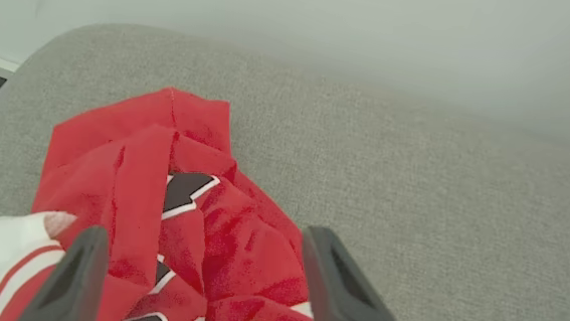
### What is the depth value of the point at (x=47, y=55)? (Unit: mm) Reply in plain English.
Looks like 339 mm.

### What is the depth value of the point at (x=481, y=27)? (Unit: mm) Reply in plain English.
Looks like 460 mm.

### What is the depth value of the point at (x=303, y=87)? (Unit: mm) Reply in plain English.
Looks like 357 mm.

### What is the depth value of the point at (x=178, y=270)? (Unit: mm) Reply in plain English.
Looks like 196 mm.

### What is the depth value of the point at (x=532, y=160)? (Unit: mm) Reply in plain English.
Looks like 363 mm.

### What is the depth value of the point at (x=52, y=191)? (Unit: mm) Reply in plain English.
Looks like 220 mm.

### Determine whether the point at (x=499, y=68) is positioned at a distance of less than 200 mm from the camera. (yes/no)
No.

